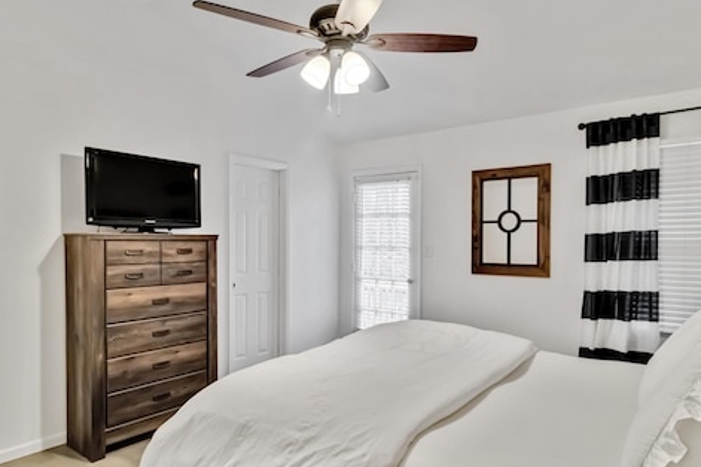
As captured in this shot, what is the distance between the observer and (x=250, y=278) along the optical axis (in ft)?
14.6

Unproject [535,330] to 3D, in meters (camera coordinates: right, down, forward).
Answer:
(1.59, 0.84, 3.84)

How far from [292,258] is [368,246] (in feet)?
2.76

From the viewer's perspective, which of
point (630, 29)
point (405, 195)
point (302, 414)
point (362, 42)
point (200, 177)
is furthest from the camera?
point (405, 195)

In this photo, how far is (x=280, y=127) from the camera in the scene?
464 cm

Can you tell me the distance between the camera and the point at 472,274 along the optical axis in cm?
421

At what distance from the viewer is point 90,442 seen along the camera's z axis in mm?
2888

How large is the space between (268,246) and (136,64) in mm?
1884

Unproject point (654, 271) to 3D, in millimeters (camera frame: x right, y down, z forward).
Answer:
(2206, 277, 3222)

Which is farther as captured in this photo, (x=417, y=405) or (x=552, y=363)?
(x=552, y=363)

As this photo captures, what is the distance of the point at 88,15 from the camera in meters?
3.34

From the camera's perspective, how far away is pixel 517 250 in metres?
3.98

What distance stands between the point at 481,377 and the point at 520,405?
0.76 feet

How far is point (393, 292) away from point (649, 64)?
2870 millimetres

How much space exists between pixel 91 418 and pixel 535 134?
388 cm

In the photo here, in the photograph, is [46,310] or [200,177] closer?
[46,310]

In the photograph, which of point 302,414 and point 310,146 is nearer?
point 302,414

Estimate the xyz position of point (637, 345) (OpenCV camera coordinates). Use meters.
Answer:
(2.14, 0.84, 3.28)

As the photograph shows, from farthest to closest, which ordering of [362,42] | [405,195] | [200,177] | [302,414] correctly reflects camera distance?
[405,195] > [200,177] > [362,42] > [302,414]

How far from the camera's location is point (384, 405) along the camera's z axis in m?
1.65

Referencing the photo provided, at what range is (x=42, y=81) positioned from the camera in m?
3.15

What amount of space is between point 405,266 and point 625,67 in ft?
8.20

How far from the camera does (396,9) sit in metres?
3.07
